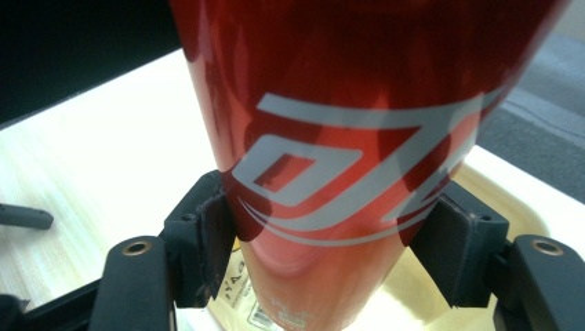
Is the camera closer to point <439, 214> than to the can located at <359, 104>? No
In terms of distance to the camera, which is greater: point <266, 226> or point <375, 91>? Point <266, 226>
Point <185, 276> and point <29, 162>: which one is nearer to the camera? Point <185, 276>
What's the depth to point <215, 215>? 3.1 inches
Along the viewing direction, how far away is point <469, 259>? 2.8 inches
Please estimate how far point <185, 276> lies from the can located at <359, 104>. 2.2 inches
need distance point <439, 214> to point <29, 162> 17.2 inches
